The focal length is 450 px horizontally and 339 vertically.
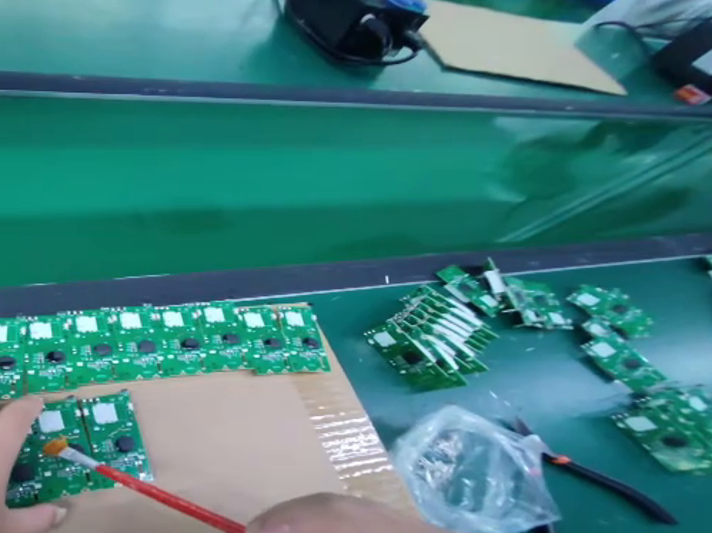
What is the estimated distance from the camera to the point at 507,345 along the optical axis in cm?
53.2

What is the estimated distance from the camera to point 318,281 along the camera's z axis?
0.445m

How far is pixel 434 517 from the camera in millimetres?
316

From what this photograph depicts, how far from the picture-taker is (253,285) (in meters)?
0.398

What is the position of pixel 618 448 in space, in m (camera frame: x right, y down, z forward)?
(0.217, 0.221, 0.521)

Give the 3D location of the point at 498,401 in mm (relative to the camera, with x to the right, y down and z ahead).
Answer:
(116, 157, 471)

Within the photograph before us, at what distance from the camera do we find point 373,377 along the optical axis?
0.419 meters

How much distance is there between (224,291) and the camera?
1.243 feet

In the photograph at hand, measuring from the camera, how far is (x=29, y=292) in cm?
27.0

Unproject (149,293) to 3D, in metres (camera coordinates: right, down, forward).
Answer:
(-0.146, 0.021, 0.332)

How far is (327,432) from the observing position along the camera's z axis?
1.037 ft

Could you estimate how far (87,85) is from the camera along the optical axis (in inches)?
18.67
